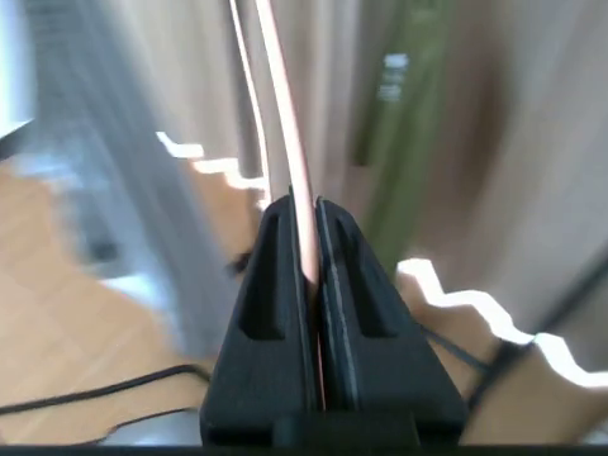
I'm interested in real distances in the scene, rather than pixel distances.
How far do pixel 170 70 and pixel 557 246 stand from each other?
1107 mm

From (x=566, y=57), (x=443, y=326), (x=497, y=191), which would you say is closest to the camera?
(x=566, y=57)

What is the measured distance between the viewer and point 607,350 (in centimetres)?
89.4

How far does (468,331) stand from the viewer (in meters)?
1.134

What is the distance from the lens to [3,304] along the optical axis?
48.46 inches

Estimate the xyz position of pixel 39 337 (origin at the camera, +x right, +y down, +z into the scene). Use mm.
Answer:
(-788, 328, 1162)

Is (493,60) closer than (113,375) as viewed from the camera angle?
Yes

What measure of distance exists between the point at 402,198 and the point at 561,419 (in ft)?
2.665

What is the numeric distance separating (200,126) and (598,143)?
3.607ft

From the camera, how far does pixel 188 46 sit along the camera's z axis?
43.94 inches

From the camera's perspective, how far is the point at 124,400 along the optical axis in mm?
1053

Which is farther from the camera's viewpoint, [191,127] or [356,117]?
[191,127]

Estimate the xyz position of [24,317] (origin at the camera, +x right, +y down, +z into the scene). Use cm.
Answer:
(-86.6, 27.8, 120.5)

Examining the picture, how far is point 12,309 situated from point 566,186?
149.4 cm

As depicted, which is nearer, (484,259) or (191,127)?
(484,259)

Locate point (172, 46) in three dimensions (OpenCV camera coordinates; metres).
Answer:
(-0.371, -0.515, 1.134)

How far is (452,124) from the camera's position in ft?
2.530

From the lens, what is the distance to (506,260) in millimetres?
934

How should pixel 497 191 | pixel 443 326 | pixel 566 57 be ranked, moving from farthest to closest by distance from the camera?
pixel 443 326
pixel 497 191
pixel 566 57

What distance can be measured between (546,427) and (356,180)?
28.85 inches

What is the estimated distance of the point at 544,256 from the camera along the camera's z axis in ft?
2.840

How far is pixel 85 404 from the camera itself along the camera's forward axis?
41.27 inches

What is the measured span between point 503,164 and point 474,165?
0.168 ft
